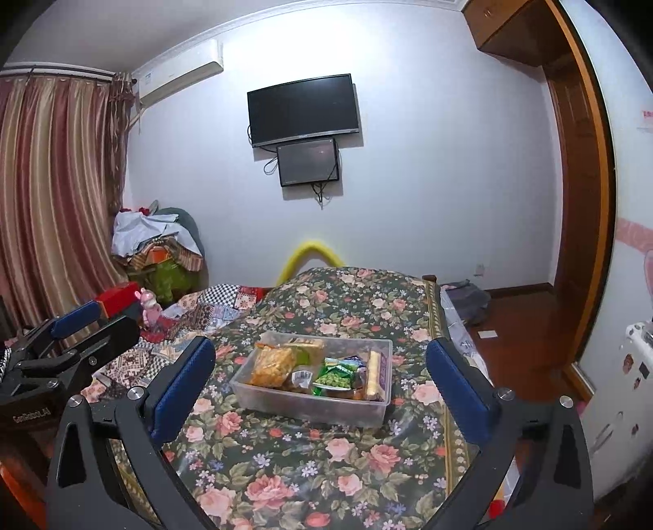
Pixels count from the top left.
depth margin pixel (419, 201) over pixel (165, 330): 56 centimeters
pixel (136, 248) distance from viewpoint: 140 centimeters
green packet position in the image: (334, 376)
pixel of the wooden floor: (523, 326)
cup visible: 0
